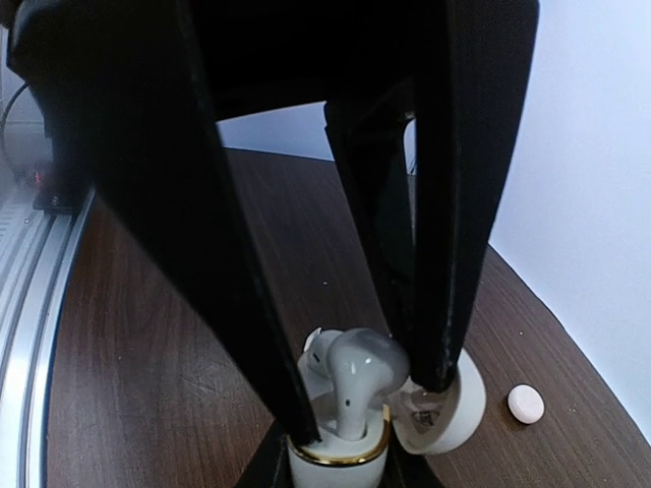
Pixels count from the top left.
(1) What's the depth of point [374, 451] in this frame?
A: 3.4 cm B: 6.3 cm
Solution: B: 6.3 cm
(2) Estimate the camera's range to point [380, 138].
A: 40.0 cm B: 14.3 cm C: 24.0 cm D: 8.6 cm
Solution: D: 8.6 cm
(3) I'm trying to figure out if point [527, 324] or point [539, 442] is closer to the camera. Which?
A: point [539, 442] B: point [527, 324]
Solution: A: point [539, 442]
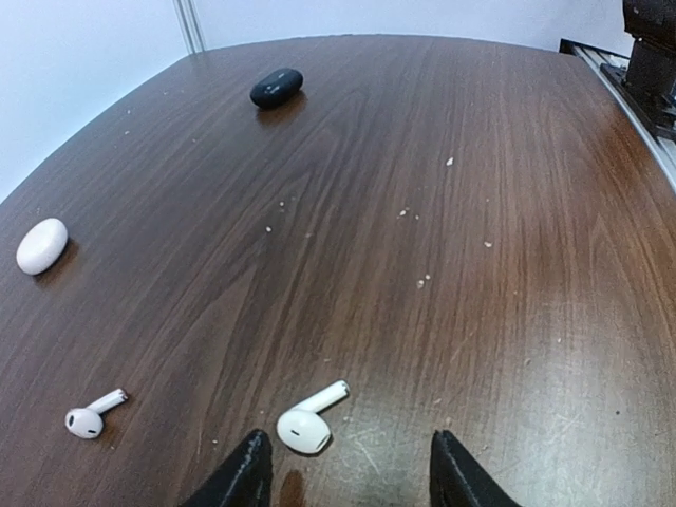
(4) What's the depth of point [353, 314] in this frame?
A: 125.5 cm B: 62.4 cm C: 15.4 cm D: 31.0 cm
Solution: C: 15.4 cm
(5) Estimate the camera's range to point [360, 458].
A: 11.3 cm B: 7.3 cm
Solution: A: 11.3 cm
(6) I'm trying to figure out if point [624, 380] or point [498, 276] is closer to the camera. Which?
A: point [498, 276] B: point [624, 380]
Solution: B: point [624, 380]
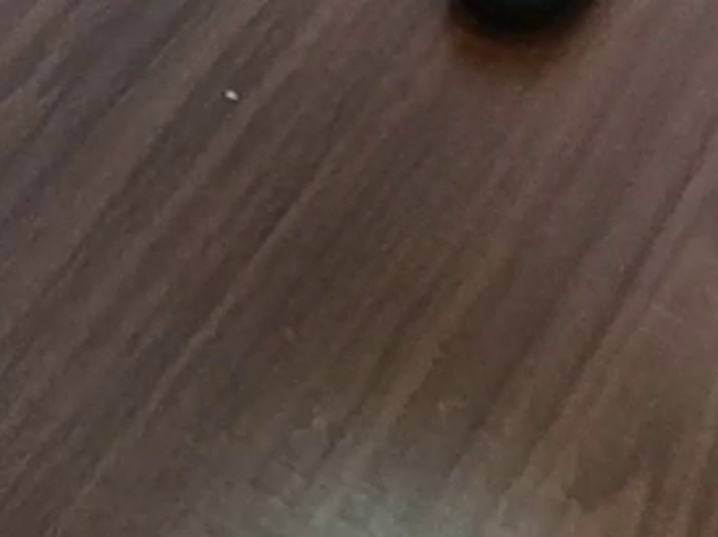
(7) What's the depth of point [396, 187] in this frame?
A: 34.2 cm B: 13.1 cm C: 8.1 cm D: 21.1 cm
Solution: D: 21.1 cm
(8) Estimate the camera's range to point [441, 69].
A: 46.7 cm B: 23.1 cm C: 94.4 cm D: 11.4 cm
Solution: B: 23.1 cm
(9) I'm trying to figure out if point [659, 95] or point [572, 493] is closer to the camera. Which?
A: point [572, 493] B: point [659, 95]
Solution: A: point [572, 493]
